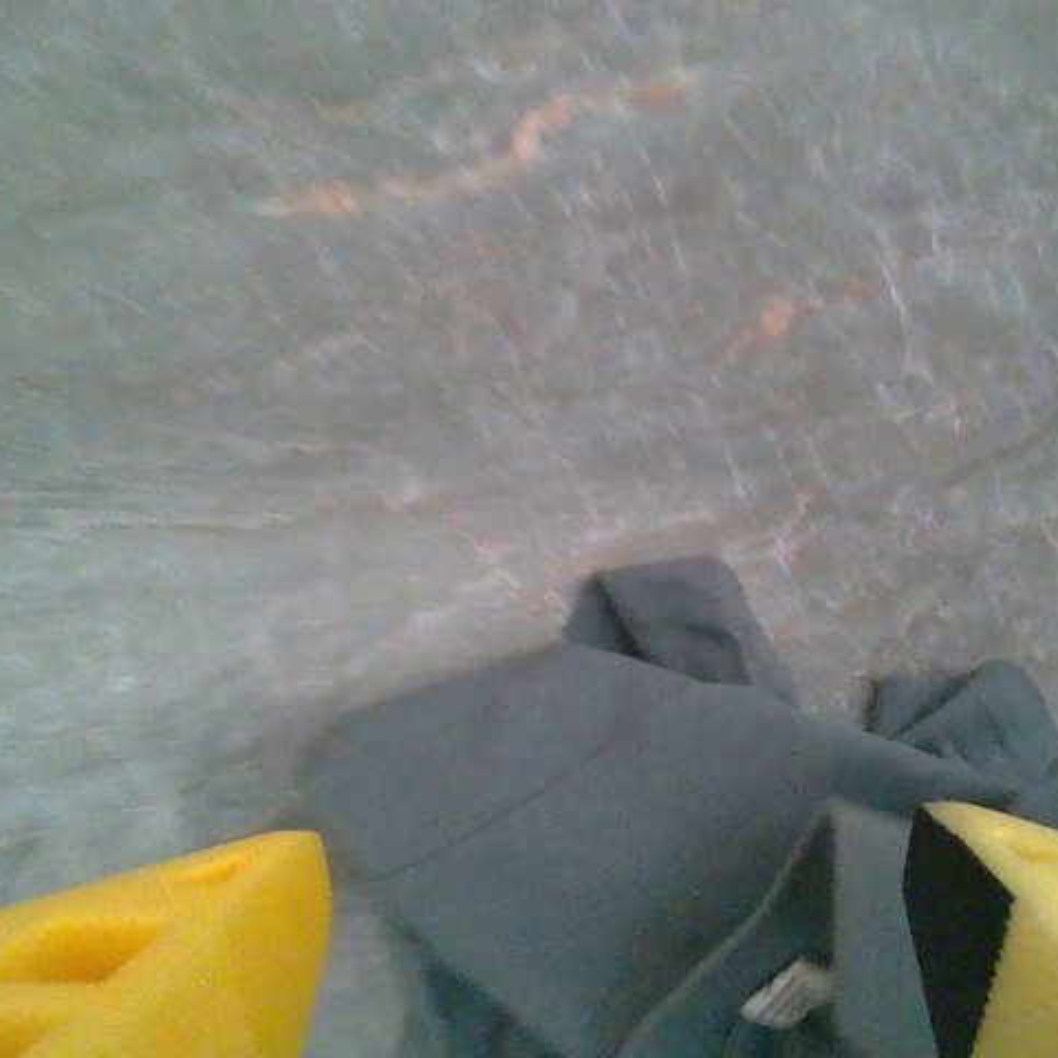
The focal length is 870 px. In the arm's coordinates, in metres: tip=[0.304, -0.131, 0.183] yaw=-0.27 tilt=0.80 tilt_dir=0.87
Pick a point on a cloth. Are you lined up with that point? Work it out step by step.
Cloth: pixel (607, 827)
Spot straight below the gripper: (404, 800)
Error right in the image: about 0.044 m
Error up in the image: about -0.006 m
Image right, in the arm's axes = (cos(yaw), sin(yaw)) = (cos(-0.27), sin(-0.27)) = (0.964, -0.267)
Image up, in the arm's axes = (-sin(yaw), cos(yaw)) = (0.267, 0.964)
Move = error right * image right + error up * image up = 0.044 * (0.964, -0.267) + (-0.006) * (0.267, 0.964) = (0.041, -0.018) m
Goal = tip + move = (0.304, -0.131) + (0.041, -0.018) = (0.345, -0.149) m
Length of the move = sqrt(0.041^2 + (-0.018)^2) = 0.045 m
Lined up (within 0.02 m)? 0.045 >= 0.02, so no
